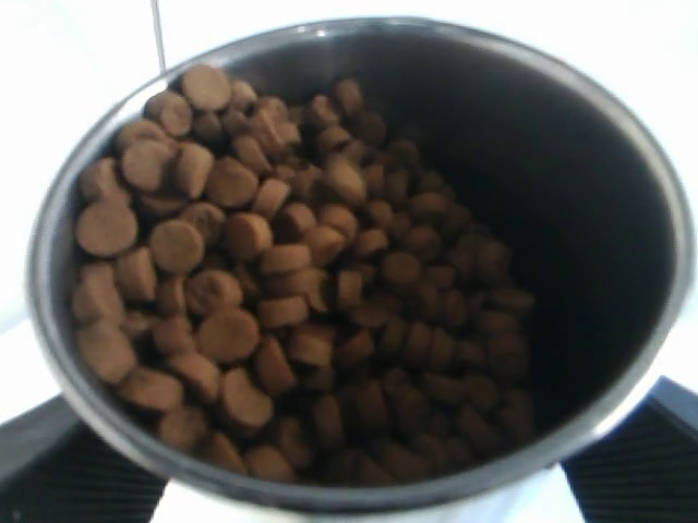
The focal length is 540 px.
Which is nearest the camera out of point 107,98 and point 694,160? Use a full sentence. For point 107,98 versus point 694,160, closer to the camera is point 694,160.
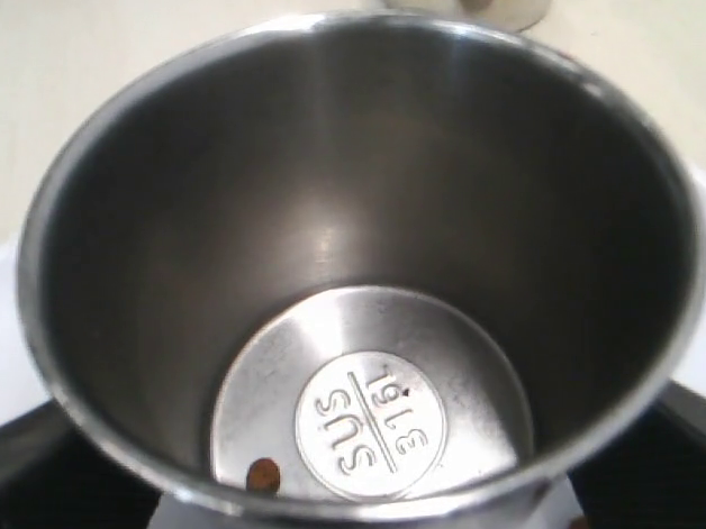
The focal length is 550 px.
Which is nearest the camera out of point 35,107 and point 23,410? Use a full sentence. For point 35,107 versus point 23,410, closer to the camera is point 23,410.
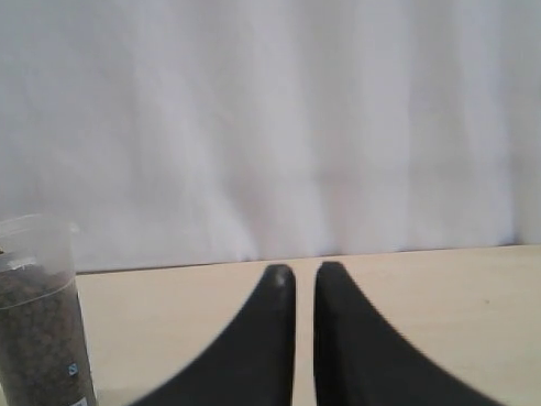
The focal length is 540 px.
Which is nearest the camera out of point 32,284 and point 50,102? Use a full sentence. For point 32,284 versus point 50,102, closer to the camera is point 32,284.
